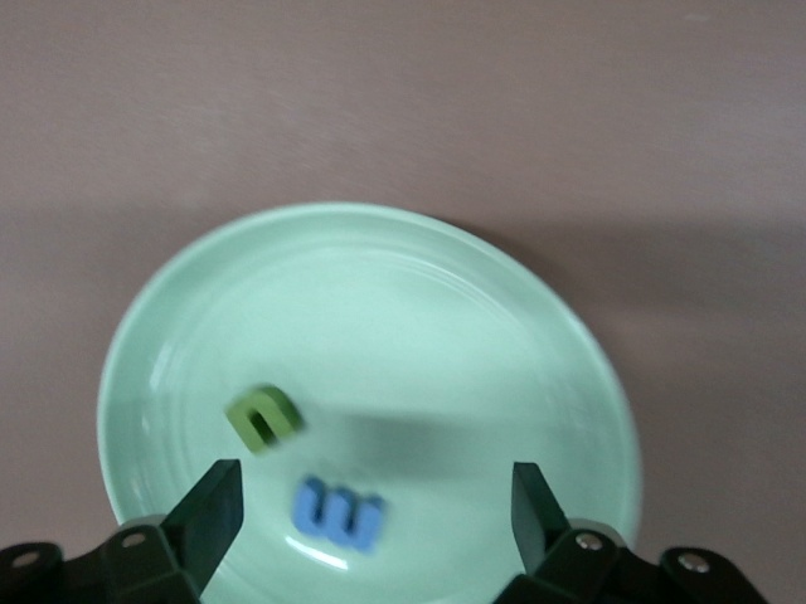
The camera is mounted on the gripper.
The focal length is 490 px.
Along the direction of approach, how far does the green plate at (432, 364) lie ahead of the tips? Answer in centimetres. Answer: 2.5 cm
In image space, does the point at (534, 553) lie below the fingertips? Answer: yes
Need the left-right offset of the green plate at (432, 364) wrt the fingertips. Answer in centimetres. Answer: right by 2.0 cm
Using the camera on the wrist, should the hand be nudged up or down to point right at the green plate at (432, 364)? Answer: up
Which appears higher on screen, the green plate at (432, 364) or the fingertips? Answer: the green plate at (432, 364)
